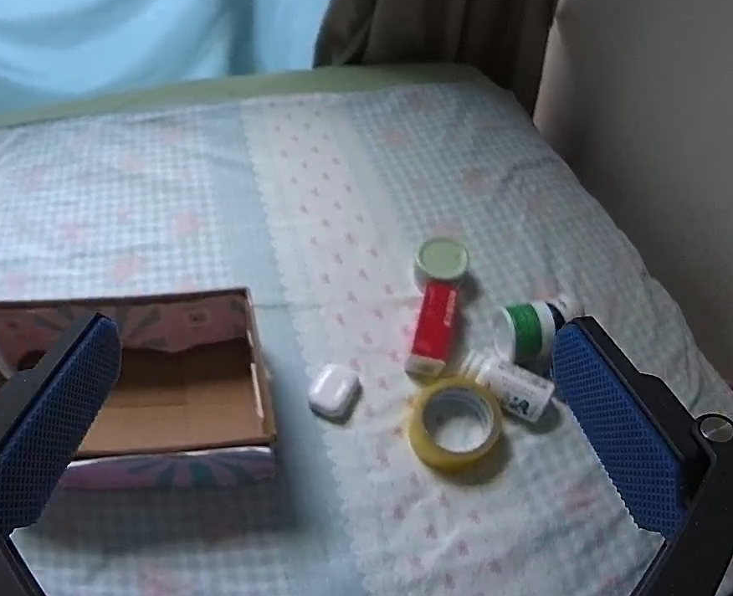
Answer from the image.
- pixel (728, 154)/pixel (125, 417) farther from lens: pixel (728, 154)
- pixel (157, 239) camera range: 0.640 m
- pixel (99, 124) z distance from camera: 0.746 m
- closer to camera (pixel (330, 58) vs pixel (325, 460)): pixel (325, 460)
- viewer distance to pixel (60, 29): 0.838 m
